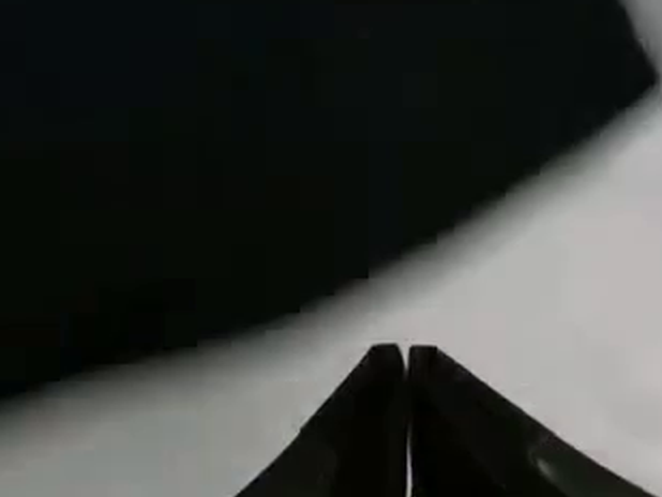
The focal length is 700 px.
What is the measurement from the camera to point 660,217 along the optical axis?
20.2cm

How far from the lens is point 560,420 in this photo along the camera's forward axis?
0.649ft

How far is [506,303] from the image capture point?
0.612 ft

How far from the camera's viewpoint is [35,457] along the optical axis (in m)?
0.149

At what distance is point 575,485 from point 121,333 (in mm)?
115

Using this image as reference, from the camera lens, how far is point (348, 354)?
6.84 inches

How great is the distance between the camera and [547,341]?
0.193 m

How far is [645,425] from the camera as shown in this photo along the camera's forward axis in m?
0.211

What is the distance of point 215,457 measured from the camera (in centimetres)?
16.3

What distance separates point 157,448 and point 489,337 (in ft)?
0.294

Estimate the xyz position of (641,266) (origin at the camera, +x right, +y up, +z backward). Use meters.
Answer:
(0.091, -0.005, -0.202)

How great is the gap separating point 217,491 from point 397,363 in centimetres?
8.6

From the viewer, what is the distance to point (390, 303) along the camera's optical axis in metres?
0.176

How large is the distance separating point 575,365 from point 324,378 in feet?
0.249

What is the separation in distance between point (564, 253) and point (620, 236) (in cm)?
2.0

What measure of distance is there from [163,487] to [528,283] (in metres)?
0.107

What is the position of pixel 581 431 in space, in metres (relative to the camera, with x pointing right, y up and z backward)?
(0.074, -0.054, -0.202)

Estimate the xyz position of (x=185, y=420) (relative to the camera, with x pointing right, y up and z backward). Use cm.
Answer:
(-3.4, -4.0, -16.0)
